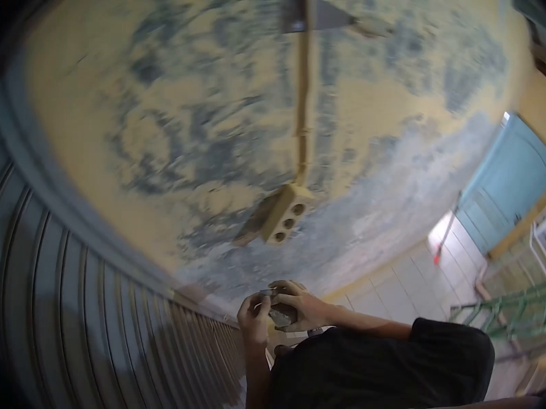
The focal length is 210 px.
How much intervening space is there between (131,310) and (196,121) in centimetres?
45.6

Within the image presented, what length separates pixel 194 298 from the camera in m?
0.78

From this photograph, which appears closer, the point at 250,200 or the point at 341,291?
the point at 250,200

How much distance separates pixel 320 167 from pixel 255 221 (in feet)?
0.66

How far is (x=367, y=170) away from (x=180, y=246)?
21.39 inches

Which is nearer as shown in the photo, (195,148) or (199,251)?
(195,148)

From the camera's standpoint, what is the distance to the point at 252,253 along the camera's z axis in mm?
648

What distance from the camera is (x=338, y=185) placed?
0.55 meters

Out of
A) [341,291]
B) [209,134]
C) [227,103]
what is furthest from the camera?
[341,291]

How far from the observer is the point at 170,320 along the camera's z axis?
1.754 ft

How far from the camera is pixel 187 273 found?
23.55 inches

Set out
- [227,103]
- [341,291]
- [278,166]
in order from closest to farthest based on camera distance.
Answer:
1. [227,103]
2. [278,166]
3. [341,291]

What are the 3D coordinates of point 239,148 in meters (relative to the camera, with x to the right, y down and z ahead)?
(-0.057, -0.095, 0.346)

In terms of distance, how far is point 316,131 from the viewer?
37.7 centimetres

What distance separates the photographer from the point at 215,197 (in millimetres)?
414

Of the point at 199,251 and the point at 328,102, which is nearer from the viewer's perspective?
the point at 328,102

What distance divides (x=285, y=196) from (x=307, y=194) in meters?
0.05

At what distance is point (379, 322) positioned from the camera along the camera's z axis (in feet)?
1.20

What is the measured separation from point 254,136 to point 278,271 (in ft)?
2.16

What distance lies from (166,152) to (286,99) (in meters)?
0.21

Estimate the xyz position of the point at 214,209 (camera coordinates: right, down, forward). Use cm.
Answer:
(-12.7, 1.2, 44.3)

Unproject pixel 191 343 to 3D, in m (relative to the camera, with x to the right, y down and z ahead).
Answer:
(-0.301, 0.500, 0.593)

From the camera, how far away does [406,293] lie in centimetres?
171.2
